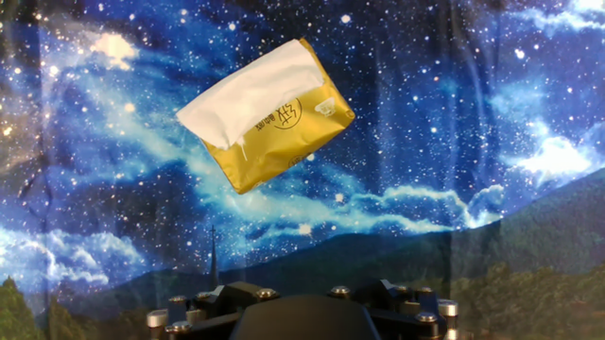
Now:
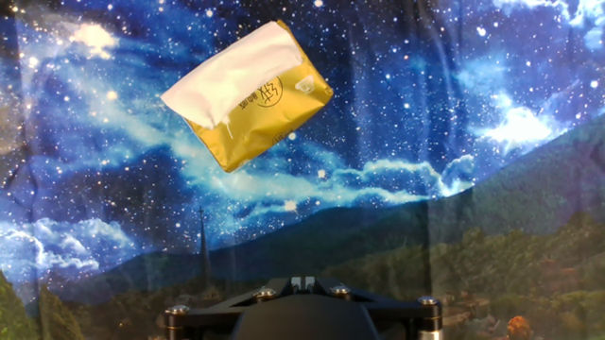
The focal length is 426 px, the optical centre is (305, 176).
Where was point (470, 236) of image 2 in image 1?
[495, 272]
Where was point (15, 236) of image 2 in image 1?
[28, 246]
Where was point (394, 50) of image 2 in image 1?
[424, 71]
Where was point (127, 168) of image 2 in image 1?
[141, 183]
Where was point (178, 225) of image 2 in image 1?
[189, 243]
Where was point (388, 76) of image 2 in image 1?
[415, 97]
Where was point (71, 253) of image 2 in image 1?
[82, 266]
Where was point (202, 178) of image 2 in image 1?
[216, 196]
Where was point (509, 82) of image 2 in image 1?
[547, 109]
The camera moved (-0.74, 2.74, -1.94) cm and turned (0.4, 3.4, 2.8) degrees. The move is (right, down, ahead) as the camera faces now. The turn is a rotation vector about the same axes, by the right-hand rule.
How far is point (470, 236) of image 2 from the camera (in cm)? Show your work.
Match in image 1: (495, 272)
Lens distortion: small
Corrected for the turn = (495, 272) rotated by (-0.4, -3.4, -2.8) degrees = (470, 264)
Disparity in y = 264 − 236 = 28 px
Pixels from centre = 264 − 176 = 88 px
Depth = (focal length × move down − pixels from centre × move ahead) / disparity = (426 × 2.74 − 88 × (-1.94)) / 28 = (1167.24 − (-170.72)) / 28 = 1337.96 / 28 = 47.8 cm
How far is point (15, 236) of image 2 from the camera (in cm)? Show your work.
Match in image 1: (28, 246)
Lens distortion: small
Corrected for the turn = (28, 246) rotated by (-0.4, -3.4, -2.8) degrees = (-6, 267)
Disparity in y = 267 − 236 = 31 px
Pixels from centre = 267 − 176 = 91 px
Depth = (focal length × move down − pixels from centre × move ahead) / disparity = (426 × 2.74 − 91 × (-1.94)) / 31 = (1167.24 − (-176.54)) / 31 = 1343.78 / 31 = 43.3 cm
